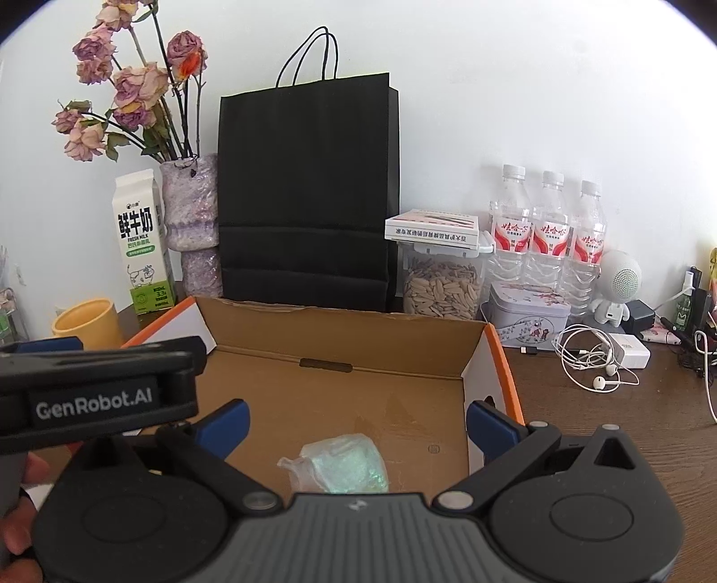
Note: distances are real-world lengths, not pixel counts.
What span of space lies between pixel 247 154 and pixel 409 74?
26.4 cm

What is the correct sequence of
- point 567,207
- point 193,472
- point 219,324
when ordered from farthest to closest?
point 567,207 > point 219,324 > point 193,472

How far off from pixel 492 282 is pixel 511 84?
0.305 meters

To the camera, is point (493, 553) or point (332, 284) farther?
point (332, 284)

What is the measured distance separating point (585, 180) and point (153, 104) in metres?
0.632

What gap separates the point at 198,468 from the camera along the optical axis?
0.063 meters

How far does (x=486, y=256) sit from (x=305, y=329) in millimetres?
229

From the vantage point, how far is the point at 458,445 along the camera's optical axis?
256mm

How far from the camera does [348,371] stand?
0.347 metres

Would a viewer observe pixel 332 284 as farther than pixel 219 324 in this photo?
Yes

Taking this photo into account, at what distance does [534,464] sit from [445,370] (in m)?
0.268

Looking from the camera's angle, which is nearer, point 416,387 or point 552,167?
point 416,387

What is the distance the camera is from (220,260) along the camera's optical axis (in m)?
0.469

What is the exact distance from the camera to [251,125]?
0.375 meters

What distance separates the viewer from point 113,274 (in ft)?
2.270

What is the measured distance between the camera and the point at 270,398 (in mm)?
309

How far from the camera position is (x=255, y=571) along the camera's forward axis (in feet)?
0.121

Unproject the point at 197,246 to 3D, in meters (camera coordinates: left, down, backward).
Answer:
(0.247, -0.118, -0.458)

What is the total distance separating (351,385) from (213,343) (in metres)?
0.178

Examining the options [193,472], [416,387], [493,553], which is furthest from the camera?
[416,387]

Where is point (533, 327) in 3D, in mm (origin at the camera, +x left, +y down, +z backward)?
(-217, 4, -377)

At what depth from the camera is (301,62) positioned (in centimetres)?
39.2

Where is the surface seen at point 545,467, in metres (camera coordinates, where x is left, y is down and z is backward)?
(-0.050, 0.039, -0.073)
